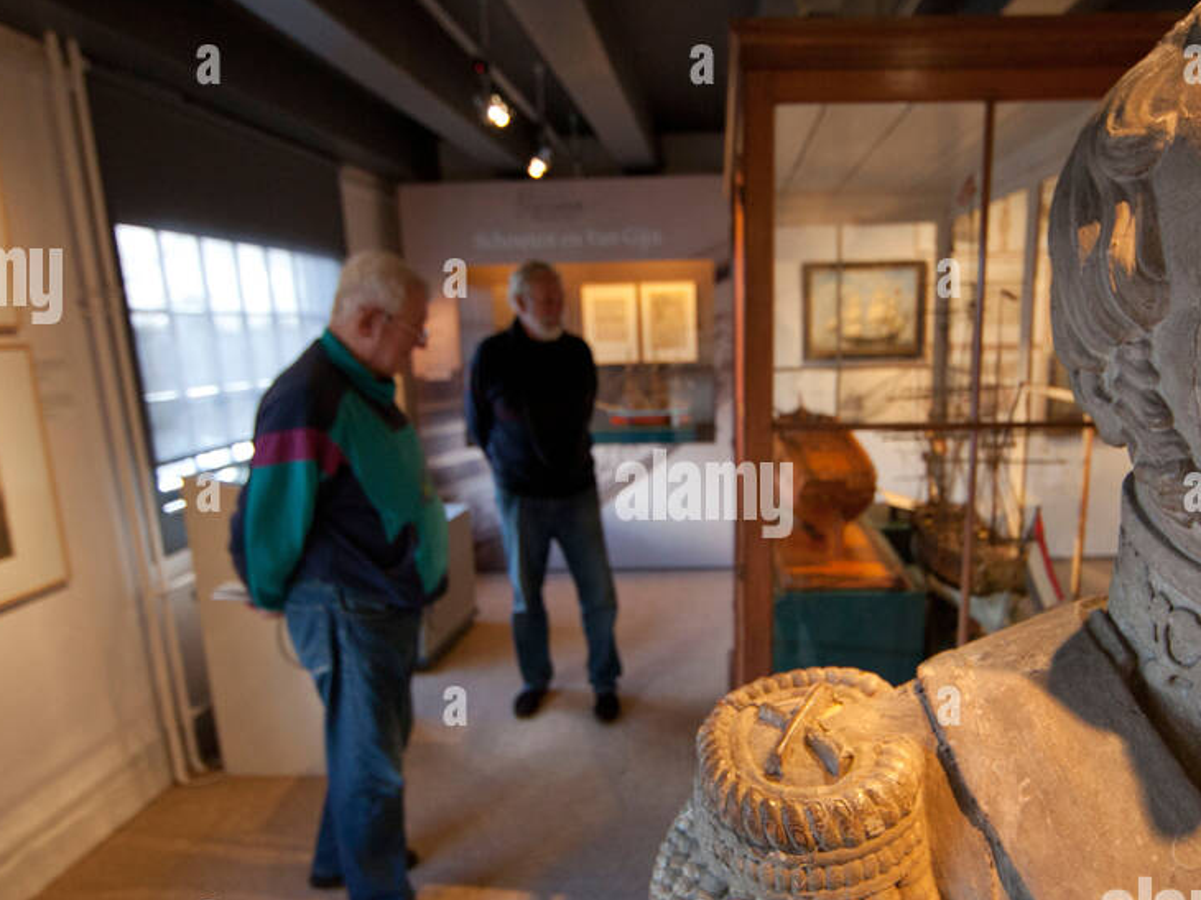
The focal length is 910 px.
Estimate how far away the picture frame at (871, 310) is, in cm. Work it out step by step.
Edge pixels: (802, 309), (926, 309)
True span ≈ 30.1 cm
Span in the image = 926 - 802 = 124 px
Depth = focal length · true span / span in the image = 910 · 30.1 / 124 = 220.9 cm
